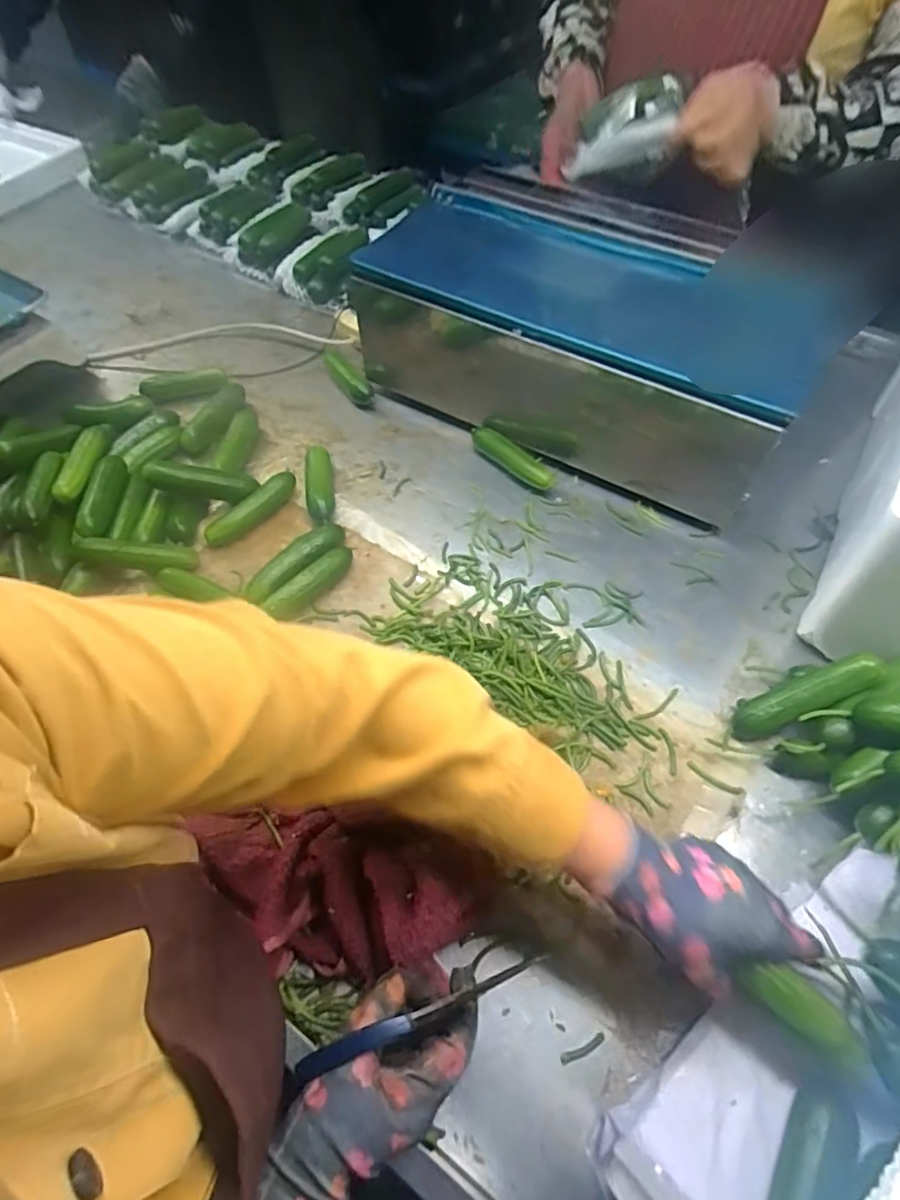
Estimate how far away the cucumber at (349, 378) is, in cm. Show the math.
Edge pixels: (323, 353), (373, 403)
True size ≈ 9.6 cm
Size in pixels = √((373 − 323)² + (403 − 353)²) = 71 px
Focal length ≈ 570 px
Depth = focal length × true size / size in pixels = 570 × 9.6 / 71 = 77.1 cm
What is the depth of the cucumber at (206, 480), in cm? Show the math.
Edge pixels: (141, 470), (253, 492)
True size ≈ 12.9 cm
Size in pixels = √((253 − 141)² + (492 − 470)²) = 114 px
Depth = focal length × true size / size in pixels = 570 × 12.9 / 114 = 64.5 cm
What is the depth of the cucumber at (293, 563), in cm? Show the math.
Edge pixels: (243, 596), (339, 526)
True size ≈ 12.6 cm
Size in pixels = √((339 − 243)² + (596 − 526)²) = 119 px
Depth = focal length × true size / size in pixels = 570 × 12.6 / 119 = 60.4 cm
